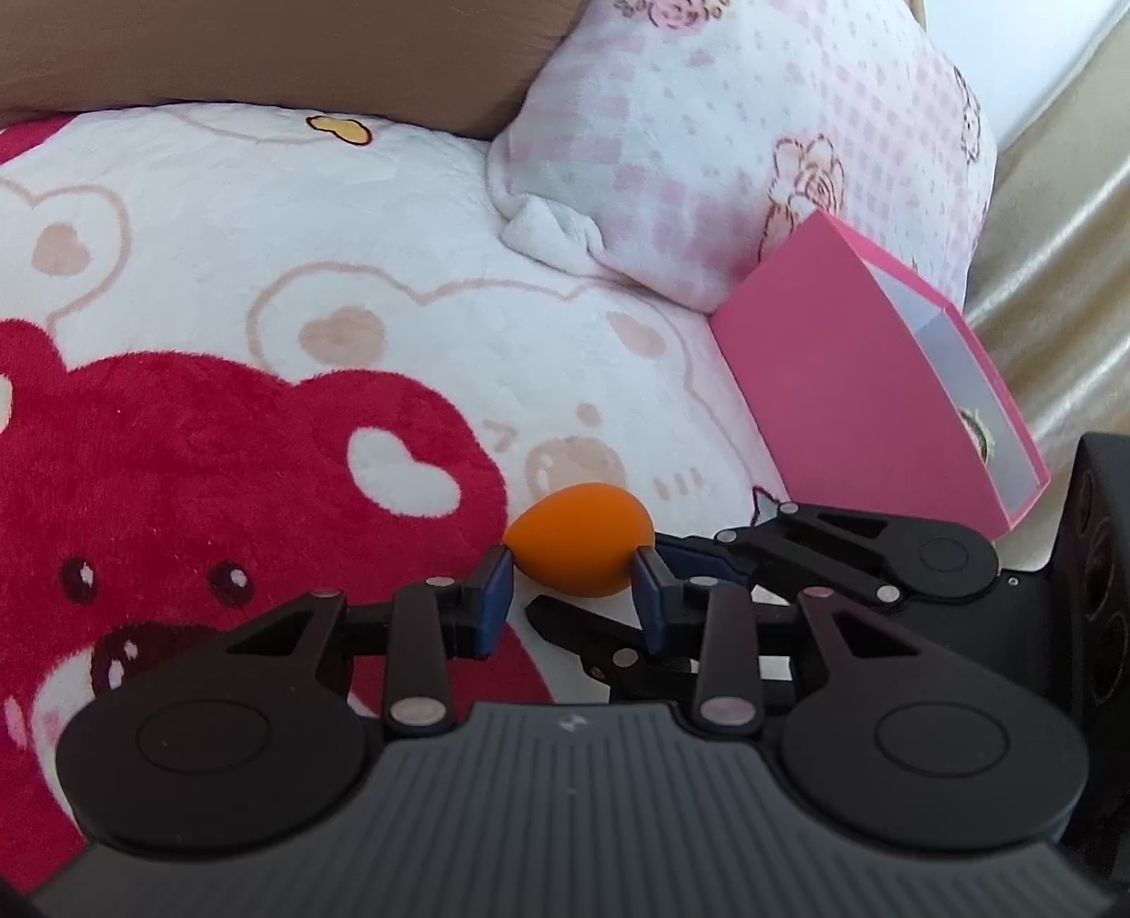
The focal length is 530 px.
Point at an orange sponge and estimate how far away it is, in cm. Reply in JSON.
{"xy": [574, 543], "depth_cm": 14.9}
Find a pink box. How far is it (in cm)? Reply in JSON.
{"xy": [876, 400], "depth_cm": 23.5}
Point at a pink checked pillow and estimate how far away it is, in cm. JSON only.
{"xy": [680, 135], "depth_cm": 25.8}
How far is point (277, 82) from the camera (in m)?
0.21
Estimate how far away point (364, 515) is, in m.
0.16
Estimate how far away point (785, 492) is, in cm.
28.3
